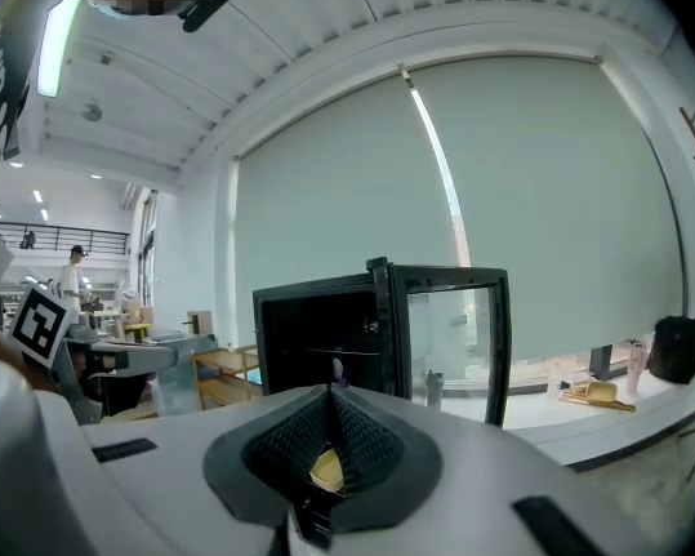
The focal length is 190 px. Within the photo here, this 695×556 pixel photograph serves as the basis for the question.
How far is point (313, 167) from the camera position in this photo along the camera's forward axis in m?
1.304

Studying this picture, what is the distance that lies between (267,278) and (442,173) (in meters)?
1.373

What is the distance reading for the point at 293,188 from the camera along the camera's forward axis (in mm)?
1369

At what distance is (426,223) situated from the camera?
3.288 feet

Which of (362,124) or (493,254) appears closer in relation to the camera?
(493,254)

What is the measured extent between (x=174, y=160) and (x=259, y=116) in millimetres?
1492

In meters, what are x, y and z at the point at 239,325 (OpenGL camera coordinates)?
(-0.961, -0.425, -1.548)

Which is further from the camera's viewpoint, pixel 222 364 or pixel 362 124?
pixel 362 124

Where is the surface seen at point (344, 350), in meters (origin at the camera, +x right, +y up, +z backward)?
(-0.005, -0.177, -0.459)

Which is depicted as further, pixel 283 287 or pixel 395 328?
pixel 283 287

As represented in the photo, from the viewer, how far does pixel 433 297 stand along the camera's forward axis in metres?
0.342

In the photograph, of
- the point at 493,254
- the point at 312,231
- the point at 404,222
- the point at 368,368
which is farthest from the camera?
the point at 312,231

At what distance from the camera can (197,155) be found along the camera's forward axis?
1.695m

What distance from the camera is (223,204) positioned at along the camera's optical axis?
1.573 m

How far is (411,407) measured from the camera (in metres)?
0.082

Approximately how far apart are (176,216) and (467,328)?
3.114 m

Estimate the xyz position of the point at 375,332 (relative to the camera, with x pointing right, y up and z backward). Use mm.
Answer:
(56, -105, -369)

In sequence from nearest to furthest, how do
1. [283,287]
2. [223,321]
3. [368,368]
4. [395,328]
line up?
[395,328] → [283,287] → [368,368] → [223,321]

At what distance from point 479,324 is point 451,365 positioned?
12.7 cm

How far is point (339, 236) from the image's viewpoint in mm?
1202

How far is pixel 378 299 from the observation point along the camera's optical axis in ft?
0.925

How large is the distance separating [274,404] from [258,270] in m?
1.559

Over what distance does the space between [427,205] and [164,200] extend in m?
3.778
